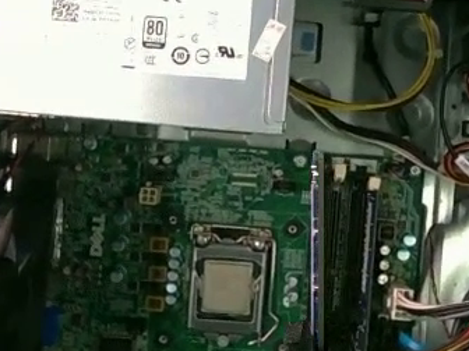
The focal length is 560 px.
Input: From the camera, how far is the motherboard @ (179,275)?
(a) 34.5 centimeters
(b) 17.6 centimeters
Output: a
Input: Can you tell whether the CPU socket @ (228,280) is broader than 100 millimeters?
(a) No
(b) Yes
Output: a
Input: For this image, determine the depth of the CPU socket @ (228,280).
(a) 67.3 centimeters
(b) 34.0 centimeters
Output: b
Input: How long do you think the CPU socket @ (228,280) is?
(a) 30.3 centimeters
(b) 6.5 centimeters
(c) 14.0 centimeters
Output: b
